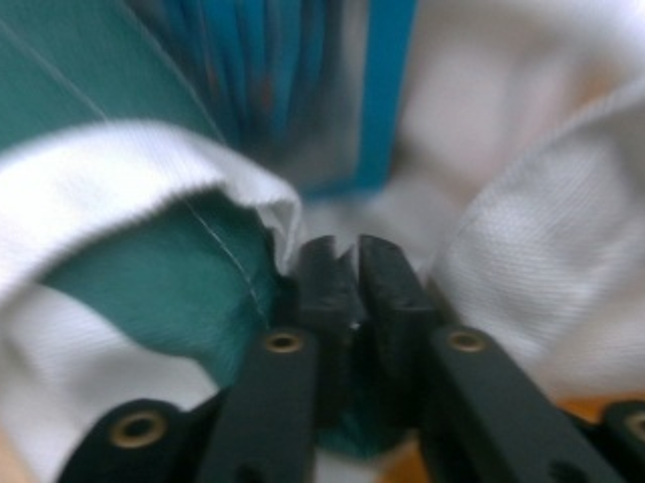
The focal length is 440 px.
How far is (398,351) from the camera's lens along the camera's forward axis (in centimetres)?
7.6

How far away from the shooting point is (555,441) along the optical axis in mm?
50

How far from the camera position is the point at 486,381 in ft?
0.199

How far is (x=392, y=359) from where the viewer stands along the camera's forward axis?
0.076 metres
